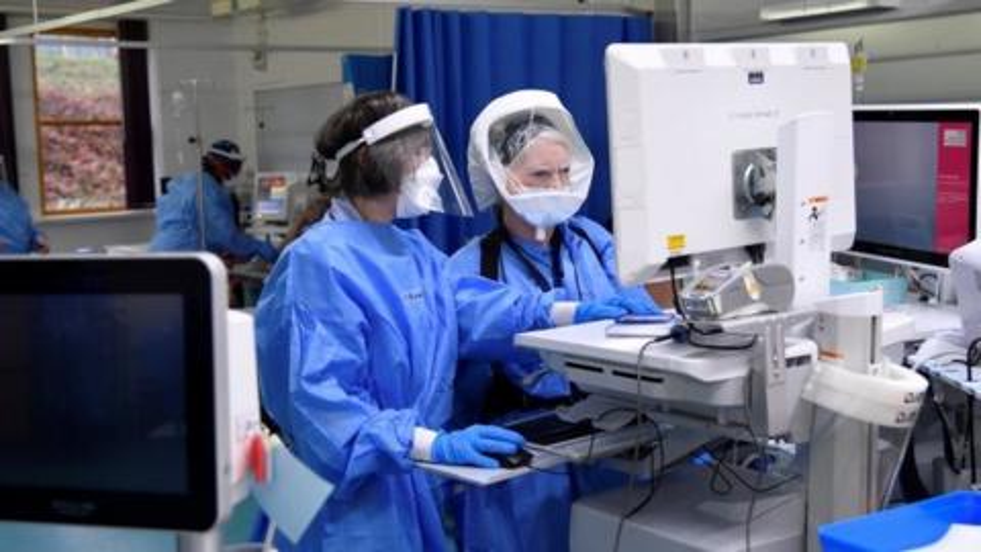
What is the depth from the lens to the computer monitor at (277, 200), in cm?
587.1
